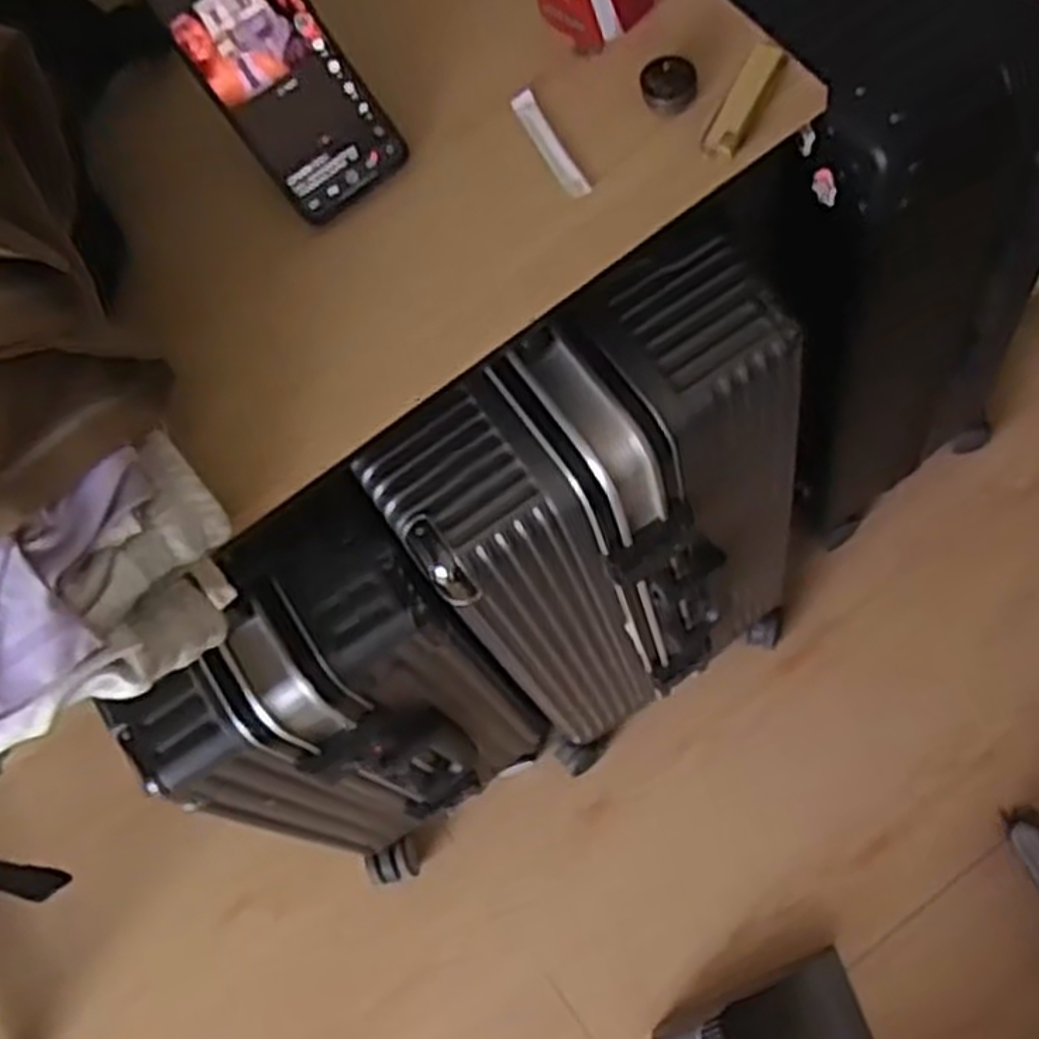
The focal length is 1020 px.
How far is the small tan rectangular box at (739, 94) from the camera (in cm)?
60.8
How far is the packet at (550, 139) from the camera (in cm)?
62.1
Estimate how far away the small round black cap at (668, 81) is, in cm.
61.0
